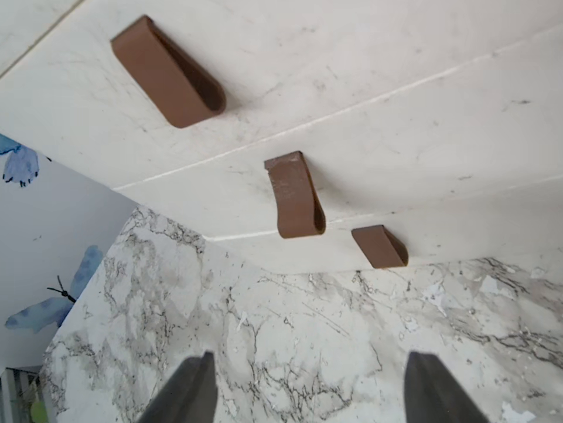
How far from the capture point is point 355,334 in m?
0.275

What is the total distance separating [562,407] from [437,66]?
174 millimetres

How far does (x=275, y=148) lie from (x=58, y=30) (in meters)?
0.086

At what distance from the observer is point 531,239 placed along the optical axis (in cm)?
20.7

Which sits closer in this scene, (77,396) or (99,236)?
(77,396)

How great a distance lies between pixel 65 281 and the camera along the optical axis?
59.7 cm

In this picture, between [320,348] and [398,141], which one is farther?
[320,348]

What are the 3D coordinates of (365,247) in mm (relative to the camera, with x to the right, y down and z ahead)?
(50, 18, 232)

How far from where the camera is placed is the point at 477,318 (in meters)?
0.230

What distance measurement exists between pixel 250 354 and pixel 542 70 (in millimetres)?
278

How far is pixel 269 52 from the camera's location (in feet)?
0.383

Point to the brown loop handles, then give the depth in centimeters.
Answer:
(296, 198), 16.9 centimeters

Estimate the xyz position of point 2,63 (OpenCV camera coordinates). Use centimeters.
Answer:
(-10.1, -5.1, 14.2)

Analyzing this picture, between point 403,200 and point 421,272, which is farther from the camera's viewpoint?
point 421,272

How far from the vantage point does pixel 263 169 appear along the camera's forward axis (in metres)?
0.182

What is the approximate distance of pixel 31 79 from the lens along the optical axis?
148mm

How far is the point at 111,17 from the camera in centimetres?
11.4
